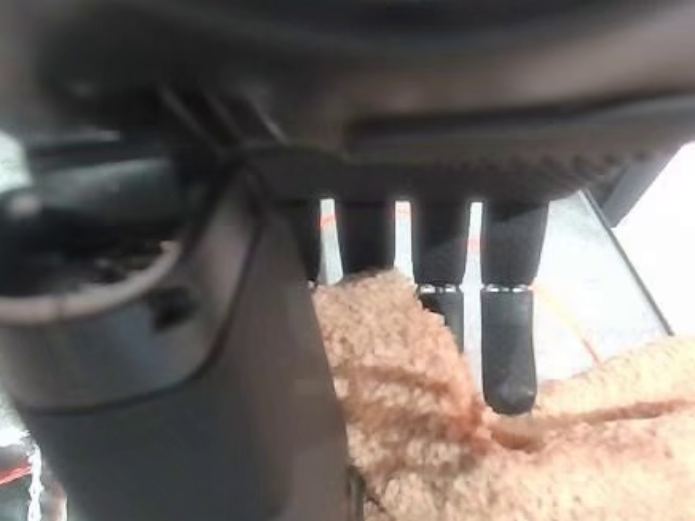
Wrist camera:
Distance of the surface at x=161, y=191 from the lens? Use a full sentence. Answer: The camera sees the surface at x=161, y=191 at a depth of 4.9 cm.
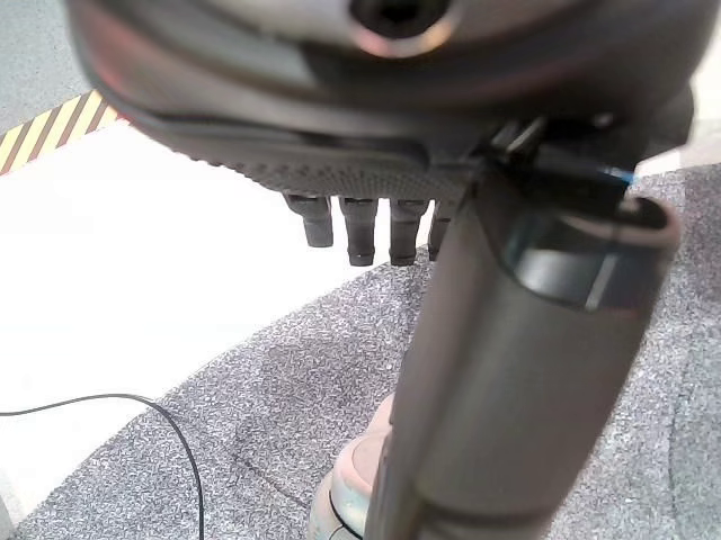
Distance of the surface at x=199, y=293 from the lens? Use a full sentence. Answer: The camera sees the surface at x=199, y=293 at a depth of 51.8 cm.
